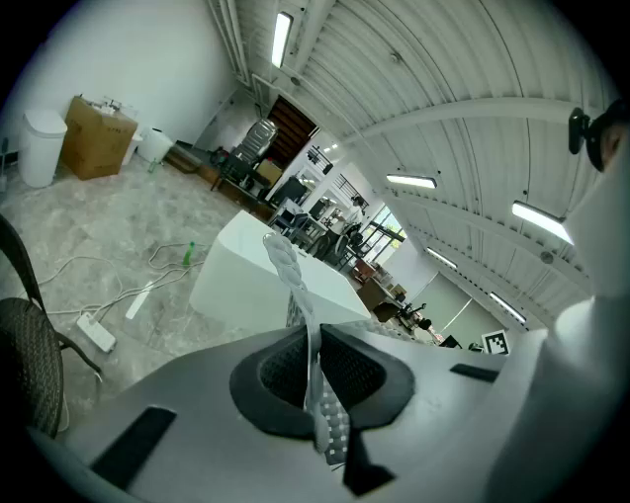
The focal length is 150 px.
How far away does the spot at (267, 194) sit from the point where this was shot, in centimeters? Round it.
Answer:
349 cm
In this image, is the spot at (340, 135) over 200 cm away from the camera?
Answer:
yes
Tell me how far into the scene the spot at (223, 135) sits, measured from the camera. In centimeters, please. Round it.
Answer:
367 cm
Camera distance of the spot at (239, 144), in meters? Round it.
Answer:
2.76 m
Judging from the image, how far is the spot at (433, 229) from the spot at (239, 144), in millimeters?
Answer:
5523 mm
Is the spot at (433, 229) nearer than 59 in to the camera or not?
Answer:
no
